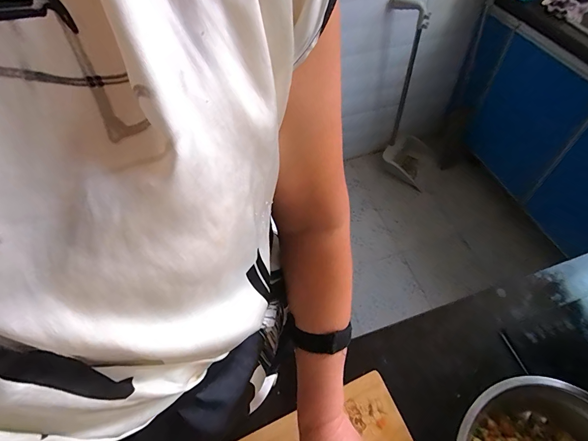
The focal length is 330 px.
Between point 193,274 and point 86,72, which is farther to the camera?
point 193,274

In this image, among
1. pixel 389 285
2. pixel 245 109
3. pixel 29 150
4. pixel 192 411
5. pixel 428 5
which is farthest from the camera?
pixel 389 285

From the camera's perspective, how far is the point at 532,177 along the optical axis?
136.8 cm

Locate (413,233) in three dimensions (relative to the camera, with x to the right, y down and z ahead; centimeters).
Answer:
(53.4, 5.3, 142.2)

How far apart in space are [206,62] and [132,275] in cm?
9.1

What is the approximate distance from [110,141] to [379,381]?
0.453 meters

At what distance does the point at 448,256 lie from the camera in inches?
52.69

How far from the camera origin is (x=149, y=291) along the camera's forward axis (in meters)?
0.143

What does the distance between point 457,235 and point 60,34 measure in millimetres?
1517

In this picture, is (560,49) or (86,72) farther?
(560,49)

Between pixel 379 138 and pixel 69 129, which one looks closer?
pixel 69 129

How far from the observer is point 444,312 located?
511mm

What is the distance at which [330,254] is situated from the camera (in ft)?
1.062

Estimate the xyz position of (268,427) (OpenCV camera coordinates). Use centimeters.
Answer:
(-3.1, 27.1, 45.0)

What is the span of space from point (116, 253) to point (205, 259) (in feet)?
0.124

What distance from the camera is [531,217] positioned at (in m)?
1.370

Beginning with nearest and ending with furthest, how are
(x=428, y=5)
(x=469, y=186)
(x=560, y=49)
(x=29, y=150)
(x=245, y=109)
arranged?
(x=29, y=150)
(x=245, y=109)
(x=560, y=49)
(x=428, y=5)
(x=469, y=186)

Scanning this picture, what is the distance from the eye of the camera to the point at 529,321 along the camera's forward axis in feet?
1.603

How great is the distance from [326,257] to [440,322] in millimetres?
295

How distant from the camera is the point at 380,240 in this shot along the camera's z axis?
140.7 cm

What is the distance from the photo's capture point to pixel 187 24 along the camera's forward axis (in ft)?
0.420

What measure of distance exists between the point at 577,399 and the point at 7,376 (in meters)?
0.537

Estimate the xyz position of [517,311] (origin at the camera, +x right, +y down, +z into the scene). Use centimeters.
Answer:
(35.4, 14.3, 50.0)
